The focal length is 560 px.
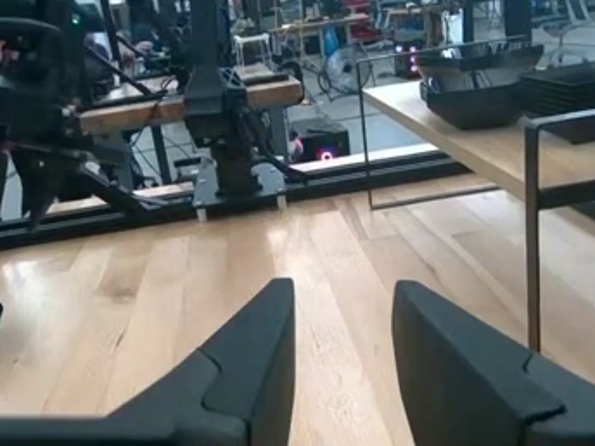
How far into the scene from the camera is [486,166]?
0.34 meters

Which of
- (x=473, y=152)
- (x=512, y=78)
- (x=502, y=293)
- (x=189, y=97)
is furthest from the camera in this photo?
(x=189, y=97)

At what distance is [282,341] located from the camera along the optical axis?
0.08 m

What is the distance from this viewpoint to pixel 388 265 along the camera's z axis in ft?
1.85

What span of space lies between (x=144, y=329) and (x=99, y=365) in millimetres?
56

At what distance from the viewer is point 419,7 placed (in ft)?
11.43

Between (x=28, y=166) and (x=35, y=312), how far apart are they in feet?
0.52

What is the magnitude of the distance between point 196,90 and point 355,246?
27.7 cm

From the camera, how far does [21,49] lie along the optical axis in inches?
18.50

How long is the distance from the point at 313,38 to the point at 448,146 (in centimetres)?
326.6

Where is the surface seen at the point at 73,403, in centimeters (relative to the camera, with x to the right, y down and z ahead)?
(-16.7, 13.5, 41.3)

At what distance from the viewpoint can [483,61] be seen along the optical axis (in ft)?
1.39

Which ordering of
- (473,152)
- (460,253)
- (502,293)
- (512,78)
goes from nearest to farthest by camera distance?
(473,152) < (512,78) < (502,293) < (460,253)

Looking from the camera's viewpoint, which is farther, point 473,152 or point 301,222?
point 301,222

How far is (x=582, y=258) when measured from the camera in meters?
0.53

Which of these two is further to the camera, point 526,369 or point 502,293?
point 502,293

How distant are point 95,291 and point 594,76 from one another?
0.49 m

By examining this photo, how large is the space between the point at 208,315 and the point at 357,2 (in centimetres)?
329.9

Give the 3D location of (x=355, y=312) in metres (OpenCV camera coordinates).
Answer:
(0.050, 0.077, 0.489)

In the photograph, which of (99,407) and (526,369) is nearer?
(526,369)

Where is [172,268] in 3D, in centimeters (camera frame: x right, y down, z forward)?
(-13.9, 5.1, 62.3)

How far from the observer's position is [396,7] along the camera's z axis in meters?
3.47

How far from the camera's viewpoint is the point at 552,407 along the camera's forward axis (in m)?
0.06
